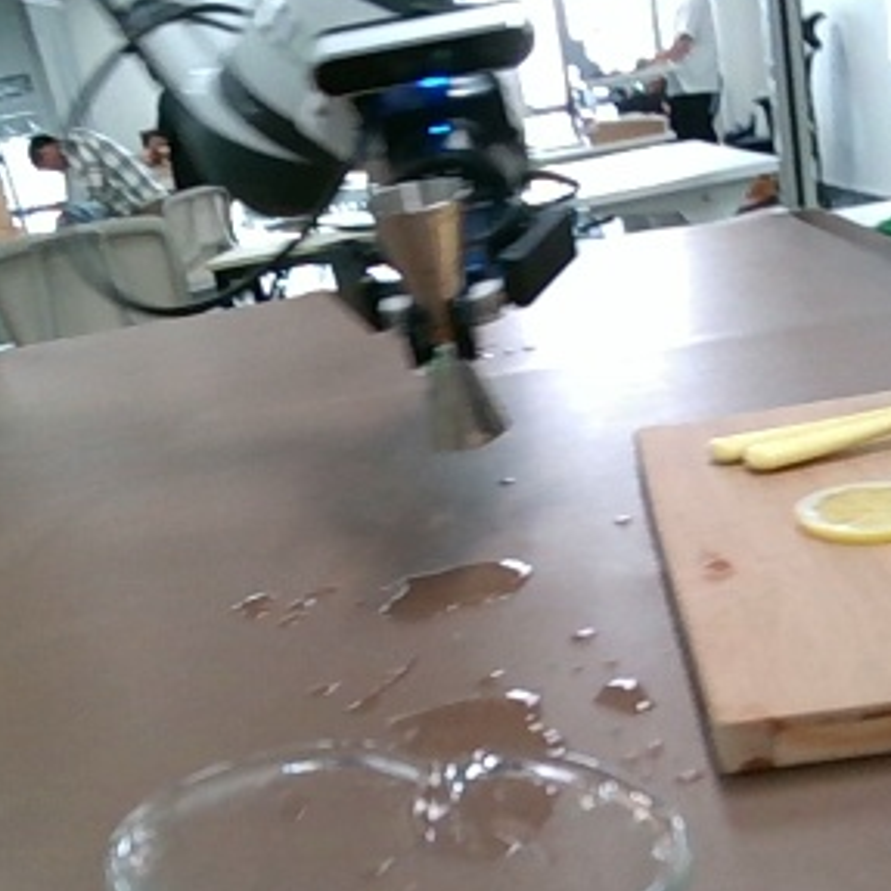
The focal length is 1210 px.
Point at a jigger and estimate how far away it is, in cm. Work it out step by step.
Pixel: (423, 240)
Edge pixels: (412, 180), (463, 449)
Size in the image = √((463 - 412)² + (449 - 180)²) = 274 px
True size ≈ 10.3 cm
Distance from the camera = focal length × true size / size in the image = 1210 × 10.3 / 274 = 45.5 cm
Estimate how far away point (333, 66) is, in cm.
46.1
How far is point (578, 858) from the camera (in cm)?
13.0
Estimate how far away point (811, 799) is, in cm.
32.4
